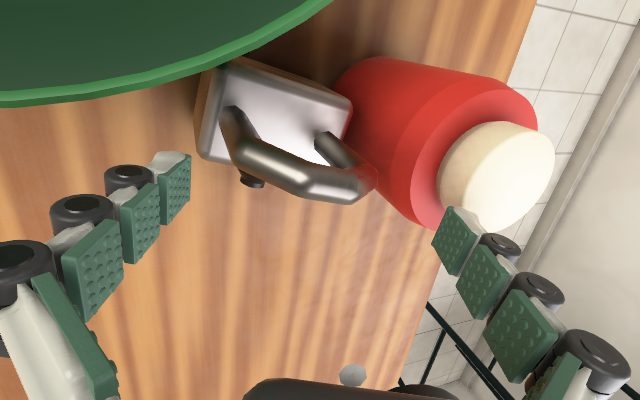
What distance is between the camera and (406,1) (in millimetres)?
260

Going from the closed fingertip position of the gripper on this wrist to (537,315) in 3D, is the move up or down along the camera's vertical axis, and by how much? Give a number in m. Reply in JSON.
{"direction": "down", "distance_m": 0.032}

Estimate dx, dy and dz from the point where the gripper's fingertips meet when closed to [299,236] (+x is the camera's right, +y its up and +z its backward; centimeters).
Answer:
(-2.1, -3.7, -18.5)

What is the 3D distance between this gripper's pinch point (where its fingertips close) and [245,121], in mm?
52

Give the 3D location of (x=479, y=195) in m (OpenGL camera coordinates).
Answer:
(0.079, 0.002, -0.161)

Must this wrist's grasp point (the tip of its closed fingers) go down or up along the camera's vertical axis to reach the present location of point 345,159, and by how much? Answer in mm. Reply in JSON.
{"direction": "up", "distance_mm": 22}

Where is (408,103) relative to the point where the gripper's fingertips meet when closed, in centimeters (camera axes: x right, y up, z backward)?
(5.0, 5.6, -3.5)

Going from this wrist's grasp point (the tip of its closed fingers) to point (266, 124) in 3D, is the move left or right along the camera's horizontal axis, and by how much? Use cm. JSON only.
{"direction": "left", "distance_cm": 3.1}

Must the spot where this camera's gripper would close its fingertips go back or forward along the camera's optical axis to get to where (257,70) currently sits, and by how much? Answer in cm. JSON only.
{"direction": "forward", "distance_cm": 2.8}

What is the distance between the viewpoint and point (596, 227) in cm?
167.3

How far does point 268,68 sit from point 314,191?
0.116m

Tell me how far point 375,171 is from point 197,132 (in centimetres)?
10.7

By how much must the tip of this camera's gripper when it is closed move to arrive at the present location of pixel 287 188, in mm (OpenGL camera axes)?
(-13, 5, 21)

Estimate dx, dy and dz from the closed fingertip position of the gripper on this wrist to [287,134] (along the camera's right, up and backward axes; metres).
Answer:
(-0.020, 0.041, -0.048)

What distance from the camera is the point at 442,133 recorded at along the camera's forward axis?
16.9 centimetres

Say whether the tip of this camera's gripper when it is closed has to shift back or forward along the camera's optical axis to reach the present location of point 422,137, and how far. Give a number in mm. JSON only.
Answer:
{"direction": "forward", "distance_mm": 20}

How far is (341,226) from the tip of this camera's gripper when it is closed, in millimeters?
203

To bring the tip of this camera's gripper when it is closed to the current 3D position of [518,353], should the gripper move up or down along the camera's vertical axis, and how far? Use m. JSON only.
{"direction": "down", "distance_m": 0.044}

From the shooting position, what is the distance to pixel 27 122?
211mm

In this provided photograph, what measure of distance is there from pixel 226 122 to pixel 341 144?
2.54 inches
